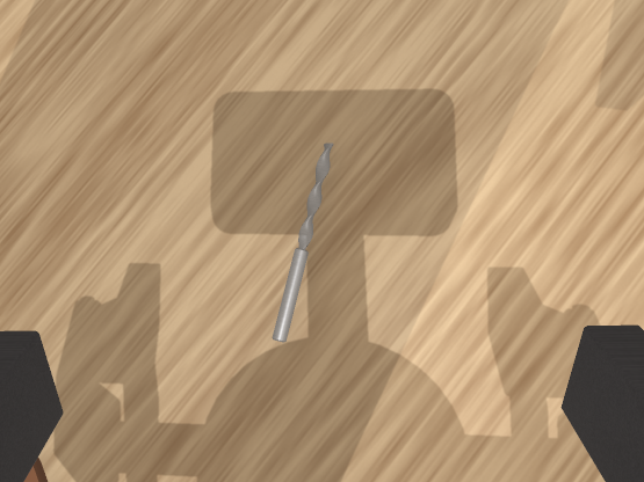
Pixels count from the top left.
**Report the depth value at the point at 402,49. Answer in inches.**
Roughly 6.9 in from the viewpoint.

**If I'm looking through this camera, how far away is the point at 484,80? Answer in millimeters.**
Roughly 171 mm.

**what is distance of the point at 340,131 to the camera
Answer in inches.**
About 6.8 in from the camera.

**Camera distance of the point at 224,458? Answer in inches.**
Estimated at 6.2 in.

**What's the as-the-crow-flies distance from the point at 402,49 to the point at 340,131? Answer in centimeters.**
I'd say 3.6 cm.

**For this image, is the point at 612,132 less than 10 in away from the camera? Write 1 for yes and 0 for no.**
1

